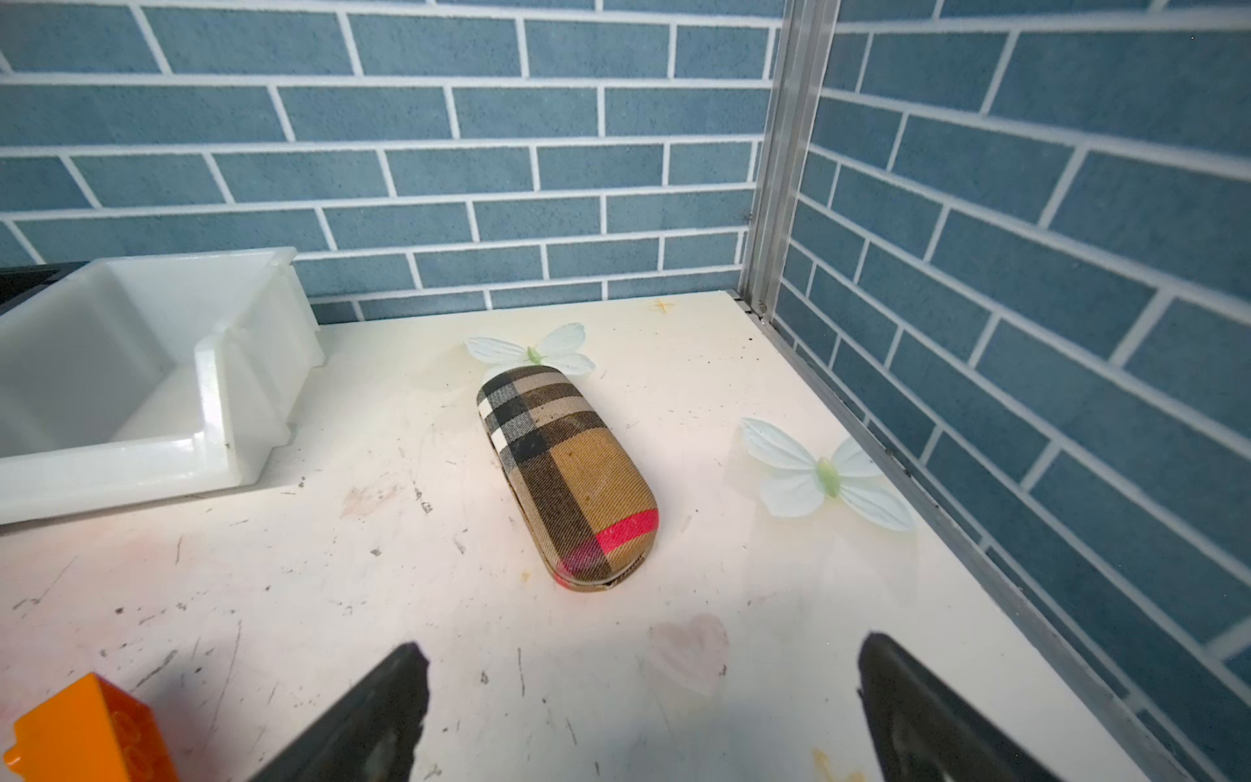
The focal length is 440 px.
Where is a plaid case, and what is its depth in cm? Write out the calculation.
Location: (580, 487)
Opposite edges: (516, 498), (623, 450)
Span in the image = sqrt((623 - 516)**2 + (498 - 450)**2) = 117 px
Physical span ~ 6.1 cm
Distance from the camera = focal length * physical span / span in the image = 440 * 6.1 / 117 = 22.9 cm
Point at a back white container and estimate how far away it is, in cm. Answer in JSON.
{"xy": [158, 356], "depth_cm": 33.0}
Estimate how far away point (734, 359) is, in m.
0.385
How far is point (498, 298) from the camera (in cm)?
46.9
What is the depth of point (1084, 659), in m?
0.256
